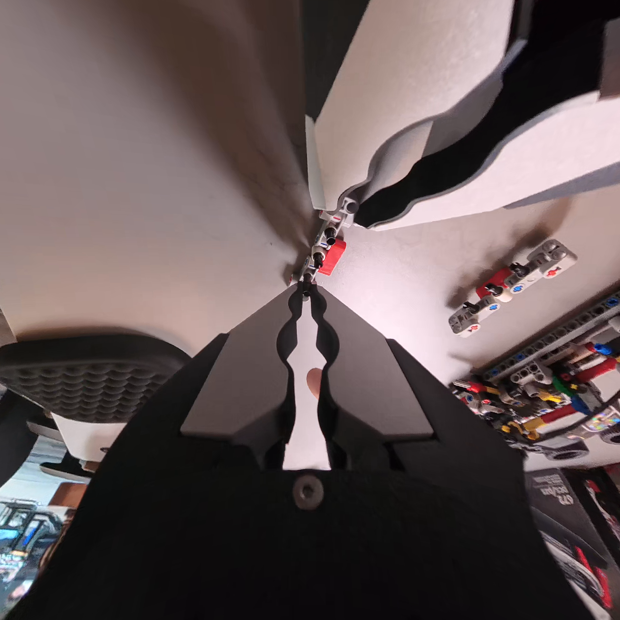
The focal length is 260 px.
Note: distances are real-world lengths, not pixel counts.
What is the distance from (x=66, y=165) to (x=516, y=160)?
7.10 inches

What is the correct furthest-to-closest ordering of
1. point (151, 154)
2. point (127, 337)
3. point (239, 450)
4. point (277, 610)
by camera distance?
point (127, 337)
point (151, 154)
point (239, 450)
point (277, 610)

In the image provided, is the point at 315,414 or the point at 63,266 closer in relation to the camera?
the point at 63,266

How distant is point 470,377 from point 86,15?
1.016 feet

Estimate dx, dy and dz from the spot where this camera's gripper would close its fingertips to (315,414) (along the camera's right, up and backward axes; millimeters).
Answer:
(7, -138, -153)

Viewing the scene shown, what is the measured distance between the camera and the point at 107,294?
18.2 cm

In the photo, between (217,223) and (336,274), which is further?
(336,274)

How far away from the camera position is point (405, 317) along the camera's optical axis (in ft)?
0.623

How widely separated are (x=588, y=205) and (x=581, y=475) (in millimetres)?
511

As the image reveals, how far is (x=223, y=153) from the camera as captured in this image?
0.390 feet

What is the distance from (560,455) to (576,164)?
42.2 cm

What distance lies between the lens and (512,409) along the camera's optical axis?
0.240 metres

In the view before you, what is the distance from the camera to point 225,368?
3.20 inches

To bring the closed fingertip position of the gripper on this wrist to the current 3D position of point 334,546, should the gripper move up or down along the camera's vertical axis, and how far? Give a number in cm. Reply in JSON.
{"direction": "down", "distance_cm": 5.3}

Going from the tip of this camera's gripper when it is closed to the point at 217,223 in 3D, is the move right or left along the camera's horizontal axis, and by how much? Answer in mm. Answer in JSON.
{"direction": "left", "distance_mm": 51}

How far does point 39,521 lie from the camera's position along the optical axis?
363.0cm

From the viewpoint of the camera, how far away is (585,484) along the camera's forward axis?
0.402 metres

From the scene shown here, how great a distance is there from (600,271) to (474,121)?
5.96 inches

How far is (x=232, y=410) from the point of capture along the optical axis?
0.069m

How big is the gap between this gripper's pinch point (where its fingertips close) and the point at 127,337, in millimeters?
162

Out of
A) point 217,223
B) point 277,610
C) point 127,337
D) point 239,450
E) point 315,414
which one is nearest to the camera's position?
point 277,610

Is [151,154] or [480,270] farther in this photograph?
[480,270]

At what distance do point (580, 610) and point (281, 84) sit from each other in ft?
0.515

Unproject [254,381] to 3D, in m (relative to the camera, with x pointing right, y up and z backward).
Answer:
(-0.016, -0.021, -0.077)

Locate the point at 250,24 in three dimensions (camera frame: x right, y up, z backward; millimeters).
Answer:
(-21, 100, -91)

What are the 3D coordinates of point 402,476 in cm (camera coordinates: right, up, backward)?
(1.8, -3.3, -5.2)

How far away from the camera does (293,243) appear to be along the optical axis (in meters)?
0.150
